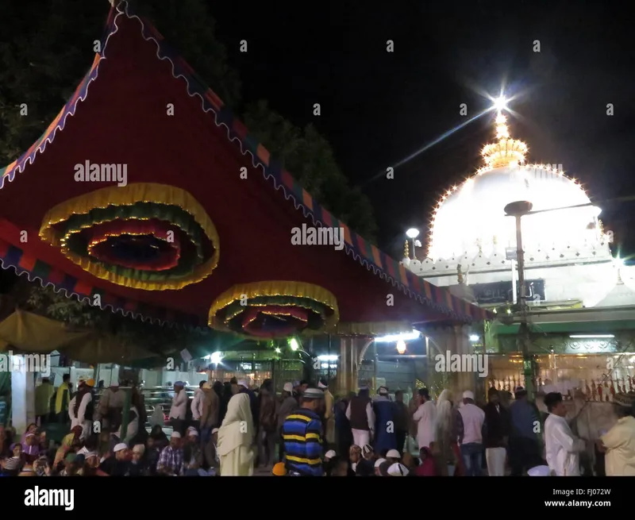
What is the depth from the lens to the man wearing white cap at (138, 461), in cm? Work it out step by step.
Edge pixels: (141, 443), (137, 476)
True size across the line of sight ≈ 36.0 cm
Size in the image = √((141 − 137)² + (476 − 443)²) = 33 px
Focal length ≈ 520 px
Depth = focal length × true size ÷ size in the image = 520 × 36.0 ÷ 33 = 567.3 cm
